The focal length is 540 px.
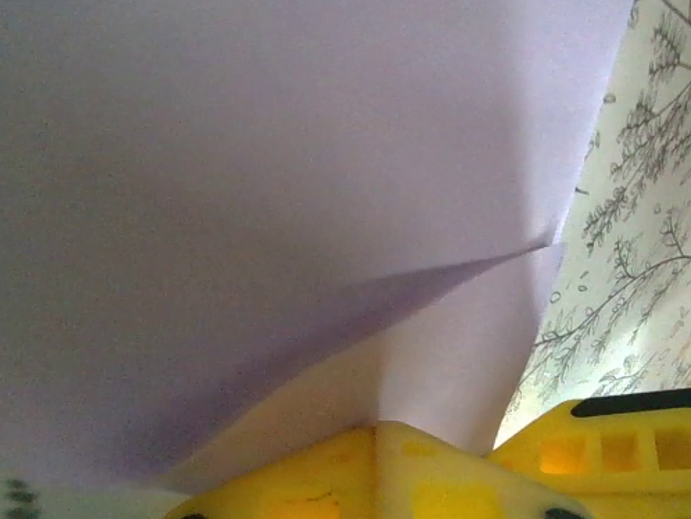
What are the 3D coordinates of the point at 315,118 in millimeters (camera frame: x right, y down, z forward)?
(-3, -16, 61)

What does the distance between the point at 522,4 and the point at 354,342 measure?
0.054m

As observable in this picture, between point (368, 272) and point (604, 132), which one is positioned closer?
point (368, 272)

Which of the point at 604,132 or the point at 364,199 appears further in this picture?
the point at 604,132

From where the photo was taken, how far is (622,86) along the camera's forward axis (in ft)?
0.344

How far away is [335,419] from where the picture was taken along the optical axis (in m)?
0.086

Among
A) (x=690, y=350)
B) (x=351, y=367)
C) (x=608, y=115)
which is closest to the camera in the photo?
(x=351, y=367)

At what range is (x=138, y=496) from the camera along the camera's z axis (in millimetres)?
66

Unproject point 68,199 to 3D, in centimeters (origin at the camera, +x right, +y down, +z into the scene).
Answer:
(-2.4, -0.5, 4.7)

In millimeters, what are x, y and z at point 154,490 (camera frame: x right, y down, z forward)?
(-23, 28, 67)

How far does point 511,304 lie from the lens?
10.9cm

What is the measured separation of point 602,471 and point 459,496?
5.9cm

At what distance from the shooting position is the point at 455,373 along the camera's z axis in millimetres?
104

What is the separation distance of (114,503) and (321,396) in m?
0.030

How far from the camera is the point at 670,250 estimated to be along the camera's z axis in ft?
0.560

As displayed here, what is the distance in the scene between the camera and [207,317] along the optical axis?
0.203 feet

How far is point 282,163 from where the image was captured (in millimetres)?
60

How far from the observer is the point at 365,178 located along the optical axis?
2.73 inches

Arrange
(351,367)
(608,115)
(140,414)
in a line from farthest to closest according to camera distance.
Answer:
(608,115)
(351,367)
(140,414)

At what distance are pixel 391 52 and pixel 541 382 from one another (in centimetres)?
10.6

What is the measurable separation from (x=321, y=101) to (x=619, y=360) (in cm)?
16.3

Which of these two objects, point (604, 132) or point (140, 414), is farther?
point (604, 132)

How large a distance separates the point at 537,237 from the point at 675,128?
0.060 meters
